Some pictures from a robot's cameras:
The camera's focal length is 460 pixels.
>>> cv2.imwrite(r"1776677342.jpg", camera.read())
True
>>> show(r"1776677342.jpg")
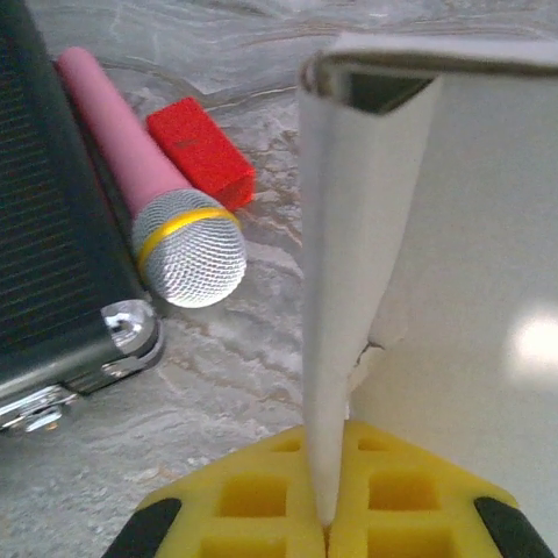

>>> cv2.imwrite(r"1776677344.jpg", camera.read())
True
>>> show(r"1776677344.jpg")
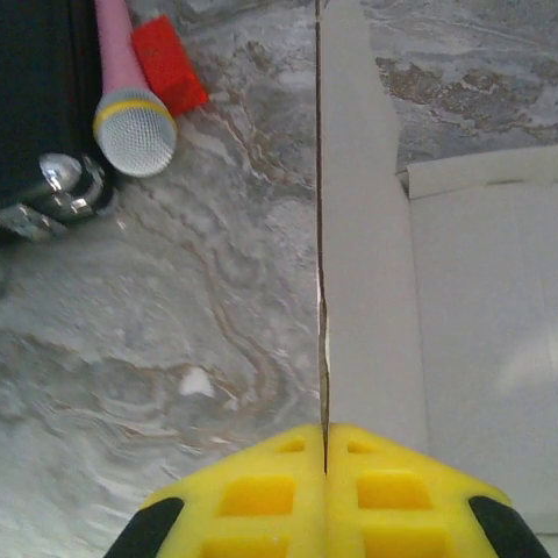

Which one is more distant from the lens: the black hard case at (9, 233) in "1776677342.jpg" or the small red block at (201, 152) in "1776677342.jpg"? small red block
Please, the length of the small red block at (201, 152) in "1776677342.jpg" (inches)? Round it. 3
